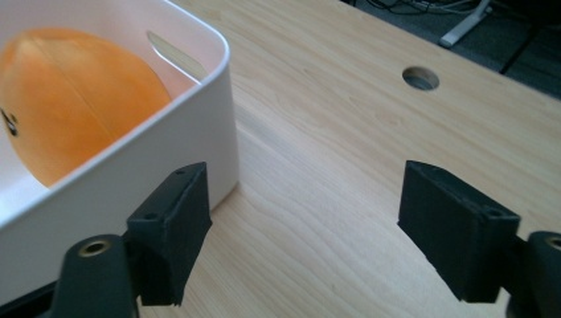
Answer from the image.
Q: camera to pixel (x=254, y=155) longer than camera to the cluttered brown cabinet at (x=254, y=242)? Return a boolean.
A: no cluttered brown cabinet visible
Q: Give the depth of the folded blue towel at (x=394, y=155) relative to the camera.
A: folded blue towel not found
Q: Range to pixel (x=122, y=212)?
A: 164 mm
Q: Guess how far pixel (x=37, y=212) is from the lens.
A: 120 mm
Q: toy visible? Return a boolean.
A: true
